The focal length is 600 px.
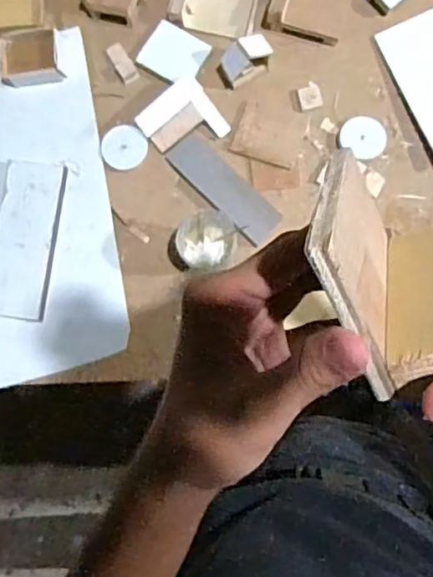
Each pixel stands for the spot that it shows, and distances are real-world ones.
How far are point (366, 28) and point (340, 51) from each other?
0.043m

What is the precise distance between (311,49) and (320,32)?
0.022 m

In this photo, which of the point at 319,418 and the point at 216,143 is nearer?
the point at 319,418

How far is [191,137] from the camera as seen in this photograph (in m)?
0.722

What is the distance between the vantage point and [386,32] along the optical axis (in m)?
0.728

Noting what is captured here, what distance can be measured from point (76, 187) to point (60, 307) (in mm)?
145

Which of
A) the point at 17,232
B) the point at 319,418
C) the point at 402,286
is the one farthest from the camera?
the point at 17,232

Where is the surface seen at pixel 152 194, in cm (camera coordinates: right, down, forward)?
(-7.7, -11.5, 72.6)

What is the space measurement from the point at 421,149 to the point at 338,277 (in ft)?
1.855

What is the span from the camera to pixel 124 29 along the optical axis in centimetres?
76.2

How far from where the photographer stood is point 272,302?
12.34 inches

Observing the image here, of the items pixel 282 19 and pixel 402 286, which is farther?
pixel 282 19

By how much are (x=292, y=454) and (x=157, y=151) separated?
405 mm

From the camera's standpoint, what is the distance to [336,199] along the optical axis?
22.7 cm

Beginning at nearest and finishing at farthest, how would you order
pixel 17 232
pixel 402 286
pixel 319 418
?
1. pixel 402 286
2. pixel 319 418
3. pixel 17 232

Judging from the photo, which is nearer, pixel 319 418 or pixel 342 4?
pixel 319 418

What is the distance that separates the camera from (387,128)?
2.358 ft

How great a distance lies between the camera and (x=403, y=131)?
0.717 meters

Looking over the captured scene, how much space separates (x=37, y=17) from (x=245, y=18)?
0.261 m

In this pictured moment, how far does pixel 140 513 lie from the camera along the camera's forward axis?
0.935 ft

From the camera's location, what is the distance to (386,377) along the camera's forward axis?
231 mm

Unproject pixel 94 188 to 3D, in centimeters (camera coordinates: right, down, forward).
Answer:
(-14.6, -12.1, 71.8)

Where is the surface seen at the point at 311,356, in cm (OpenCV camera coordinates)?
(3.7, 2.6, 23.2)
